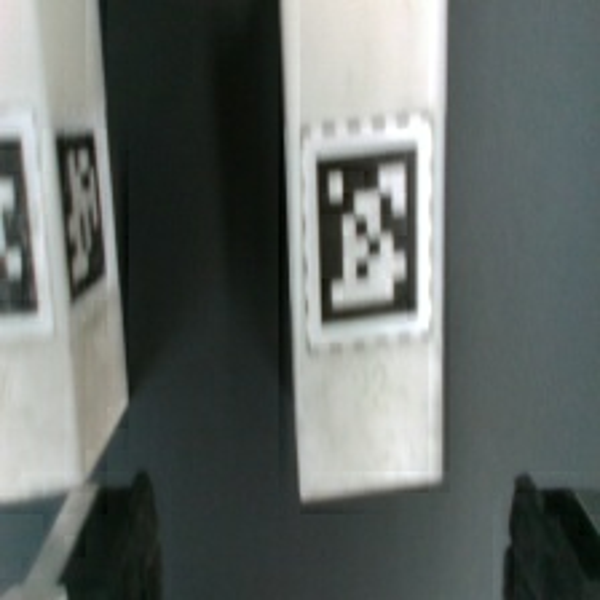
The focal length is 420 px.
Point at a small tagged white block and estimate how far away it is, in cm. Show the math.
Position in the image: (365, 79)
Edge pixels: (290, 250), (440, 250)
Size in pixels = 440 - 290 = 150 px
True size: about 3.0 cm
Depth = focal length * true size / size in pixels = 420 * 3.0 / 150 = 8.4 cm
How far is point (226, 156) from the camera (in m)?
0.11
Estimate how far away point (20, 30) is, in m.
0.07
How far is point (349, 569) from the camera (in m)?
0.13
